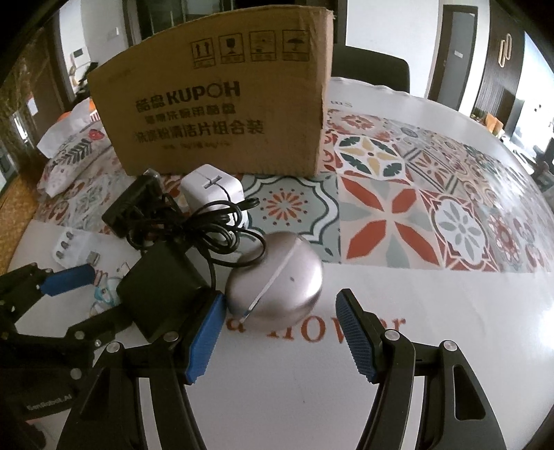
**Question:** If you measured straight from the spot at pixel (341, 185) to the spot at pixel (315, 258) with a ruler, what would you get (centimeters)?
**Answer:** 9.9 cm.

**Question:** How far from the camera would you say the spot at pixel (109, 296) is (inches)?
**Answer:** 4.1 in.

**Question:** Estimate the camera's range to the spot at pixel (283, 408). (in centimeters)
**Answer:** 9.1 cm.

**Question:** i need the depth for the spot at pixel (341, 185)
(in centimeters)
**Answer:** 18.6 cm.

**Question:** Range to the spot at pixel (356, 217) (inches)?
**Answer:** 6.5 in.

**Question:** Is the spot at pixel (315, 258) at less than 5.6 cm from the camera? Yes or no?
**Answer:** No.

